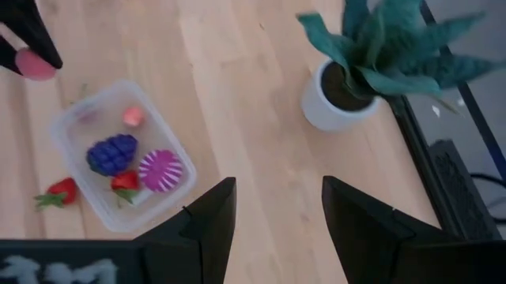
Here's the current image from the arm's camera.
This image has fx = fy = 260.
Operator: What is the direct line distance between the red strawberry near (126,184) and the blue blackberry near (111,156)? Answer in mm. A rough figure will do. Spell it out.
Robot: forty millimetres
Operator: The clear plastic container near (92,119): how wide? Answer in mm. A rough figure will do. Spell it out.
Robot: one hundred twenty-three millimetres
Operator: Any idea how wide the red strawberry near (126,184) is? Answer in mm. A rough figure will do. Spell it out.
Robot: thirty-four millimetres
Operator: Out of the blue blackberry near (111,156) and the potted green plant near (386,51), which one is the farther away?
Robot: the blue blackberry
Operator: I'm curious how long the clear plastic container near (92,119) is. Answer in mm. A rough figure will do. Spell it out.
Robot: one hundred seventy-three millimetres
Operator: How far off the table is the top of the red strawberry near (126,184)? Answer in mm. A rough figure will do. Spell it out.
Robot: thirty-three millimetres
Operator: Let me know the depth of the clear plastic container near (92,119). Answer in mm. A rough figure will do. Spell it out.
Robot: three hundred sixty-six millimetres
